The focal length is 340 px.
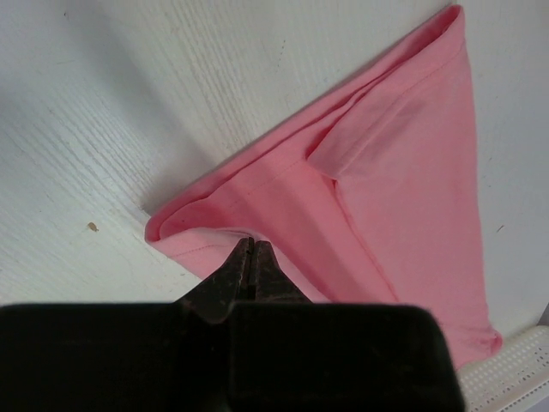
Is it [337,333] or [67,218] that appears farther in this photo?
[67,218]

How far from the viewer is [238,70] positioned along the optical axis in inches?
6.78

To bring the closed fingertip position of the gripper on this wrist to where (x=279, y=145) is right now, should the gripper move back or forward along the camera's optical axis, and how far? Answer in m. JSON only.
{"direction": "forward", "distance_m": 0.056}

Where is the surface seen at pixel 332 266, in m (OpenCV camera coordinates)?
(0.057, 0.051, 0.300)

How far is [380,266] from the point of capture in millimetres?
326

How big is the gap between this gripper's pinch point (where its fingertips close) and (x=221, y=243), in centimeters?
6.3

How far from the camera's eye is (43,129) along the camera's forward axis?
155 mm

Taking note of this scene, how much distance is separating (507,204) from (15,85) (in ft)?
1.385

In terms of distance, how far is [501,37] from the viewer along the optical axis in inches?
8.71

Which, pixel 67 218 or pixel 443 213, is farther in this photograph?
pixel 443 213

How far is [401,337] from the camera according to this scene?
3.2 centimetres

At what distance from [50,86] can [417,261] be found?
34.0cm

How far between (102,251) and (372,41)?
201 mm

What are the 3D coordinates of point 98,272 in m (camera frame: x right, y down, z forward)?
(-0.108, 0.040, 0.212)

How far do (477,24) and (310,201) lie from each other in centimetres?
15.3

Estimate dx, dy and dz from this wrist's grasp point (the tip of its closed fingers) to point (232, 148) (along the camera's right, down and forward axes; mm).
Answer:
(-15, -52, 47)

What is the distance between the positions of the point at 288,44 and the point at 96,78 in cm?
9.5

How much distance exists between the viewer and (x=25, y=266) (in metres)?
0.191

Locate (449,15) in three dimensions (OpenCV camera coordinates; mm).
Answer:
(107, -115, 198)

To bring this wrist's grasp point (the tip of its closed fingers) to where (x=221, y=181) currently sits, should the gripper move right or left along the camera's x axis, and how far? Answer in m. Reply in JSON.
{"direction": "left", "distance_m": 0.023}

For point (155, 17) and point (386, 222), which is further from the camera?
point (386, 222)

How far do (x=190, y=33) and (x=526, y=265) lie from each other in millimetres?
543

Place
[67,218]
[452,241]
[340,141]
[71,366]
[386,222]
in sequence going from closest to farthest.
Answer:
[71,366]
[67,218]
[340,141]
[386,222]
[452,241]

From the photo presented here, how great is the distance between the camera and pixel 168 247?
0.209 meters

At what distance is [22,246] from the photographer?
7.22 inches

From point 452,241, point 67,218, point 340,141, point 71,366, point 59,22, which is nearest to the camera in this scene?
point 71,366

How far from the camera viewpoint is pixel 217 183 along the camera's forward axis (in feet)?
0.676
